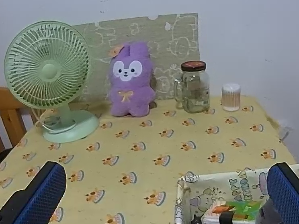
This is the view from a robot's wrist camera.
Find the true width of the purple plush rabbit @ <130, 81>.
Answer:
It's about 125 millimetres across.
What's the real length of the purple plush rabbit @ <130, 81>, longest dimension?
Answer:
I'd say 223 millimetres.
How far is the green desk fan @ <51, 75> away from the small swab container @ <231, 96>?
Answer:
My estimate is 484 millimetres.
